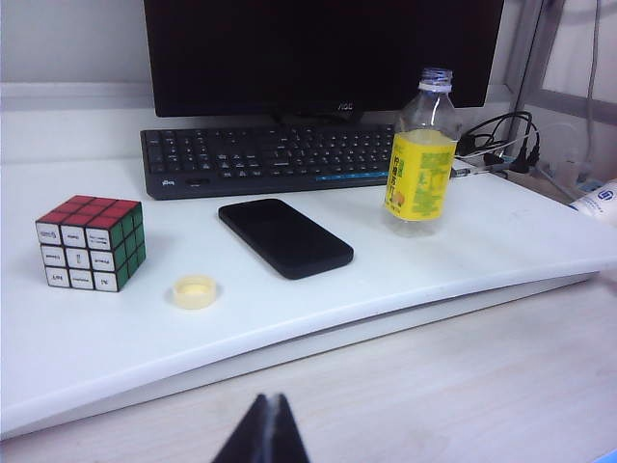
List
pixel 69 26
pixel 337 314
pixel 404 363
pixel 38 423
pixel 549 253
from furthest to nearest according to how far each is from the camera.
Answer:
pixel 69 26 → pixel 549 253 → pixel 404 363 → pixel 337 314 → pixel 38 423

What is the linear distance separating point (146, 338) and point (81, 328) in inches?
1.90

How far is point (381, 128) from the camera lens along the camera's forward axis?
28.10 inches

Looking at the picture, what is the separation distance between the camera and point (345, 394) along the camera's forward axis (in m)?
0.351

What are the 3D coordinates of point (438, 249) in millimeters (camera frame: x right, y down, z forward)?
(129, 18, 465)

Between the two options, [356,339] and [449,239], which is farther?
[449,239]

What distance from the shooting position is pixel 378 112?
77.2cm

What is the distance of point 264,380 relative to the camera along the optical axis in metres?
0.356

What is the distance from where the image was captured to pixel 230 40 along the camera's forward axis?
0.564 m

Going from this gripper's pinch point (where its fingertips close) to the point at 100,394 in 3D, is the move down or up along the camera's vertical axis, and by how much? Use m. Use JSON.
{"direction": "down", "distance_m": 0.063}

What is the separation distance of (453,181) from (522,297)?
0.774ft

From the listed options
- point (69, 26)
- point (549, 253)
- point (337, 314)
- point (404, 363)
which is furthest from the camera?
point (69, 26)

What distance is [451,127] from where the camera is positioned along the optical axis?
0.438 meters

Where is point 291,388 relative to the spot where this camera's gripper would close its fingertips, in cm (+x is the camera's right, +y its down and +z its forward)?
(-1.1, 8.7, 25.7)

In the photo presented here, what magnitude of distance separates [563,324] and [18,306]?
49.4 centimetres

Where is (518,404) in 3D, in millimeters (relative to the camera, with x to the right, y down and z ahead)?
(162, 138, 354)

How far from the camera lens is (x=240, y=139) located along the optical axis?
2.036ft

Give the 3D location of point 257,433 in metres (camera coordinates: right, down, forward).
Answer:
(-0.011, 0.038, 0.084)

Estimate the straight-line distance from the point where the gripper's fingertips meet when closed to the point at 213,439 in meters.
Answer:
0.244

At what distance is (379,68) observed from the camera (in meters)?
0.662

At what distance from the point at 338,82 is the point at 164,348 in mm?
478

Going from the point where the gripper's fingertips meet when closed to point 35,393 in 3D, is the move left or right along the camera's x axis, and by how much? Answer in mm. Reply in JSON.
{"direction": "left", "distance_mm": 158}

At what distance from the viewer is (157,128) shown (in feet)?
2.174

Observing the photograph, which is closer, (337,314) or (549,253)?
(337,314)

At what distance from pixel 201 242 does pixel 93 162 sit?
301mm

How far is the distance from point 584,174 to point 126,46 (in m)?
0.755
